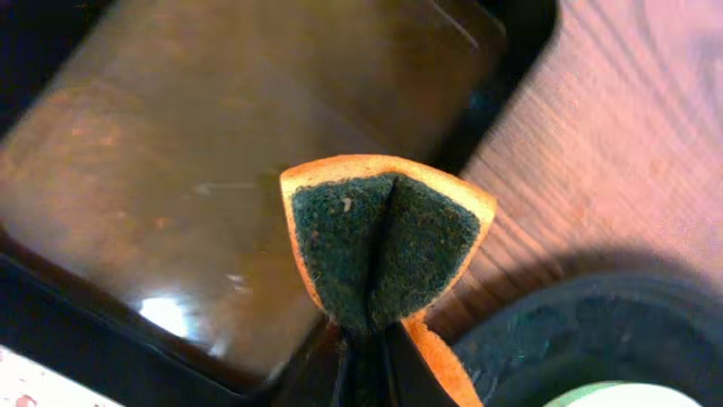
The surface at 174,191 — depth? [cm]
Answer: The surface at 174,191 sits about 18.4 centimeters away.
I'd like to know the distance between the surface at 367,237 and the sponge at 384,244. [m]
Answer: Best guess: 0.004 meters.
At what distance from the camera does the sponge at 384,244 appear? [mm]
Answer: Roughly 84 millimeters.
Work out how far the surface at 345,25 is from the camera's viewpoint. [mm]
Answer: I'd estimate 197 millimeters.
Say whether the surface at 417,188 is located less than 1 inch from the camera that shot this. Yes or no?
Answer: no
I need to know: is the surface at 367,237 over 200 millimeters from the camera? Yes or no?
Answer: no
